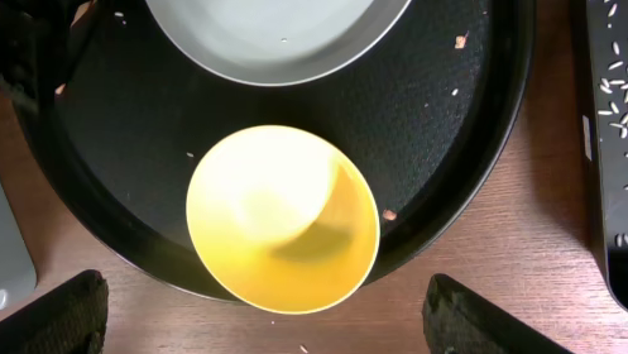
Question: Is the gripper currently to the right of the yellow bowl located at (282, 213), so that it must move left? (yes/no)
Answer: No.

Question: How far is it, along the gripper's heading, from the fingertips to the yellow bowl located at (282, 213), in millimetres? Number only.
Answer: 173

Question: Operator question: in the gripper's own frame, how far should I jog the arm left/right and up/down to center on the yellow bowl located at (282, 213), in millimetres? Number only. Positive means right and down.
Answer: (13, 95)

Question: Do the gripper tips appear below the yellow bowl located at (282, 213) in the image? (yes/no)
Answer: Yes.

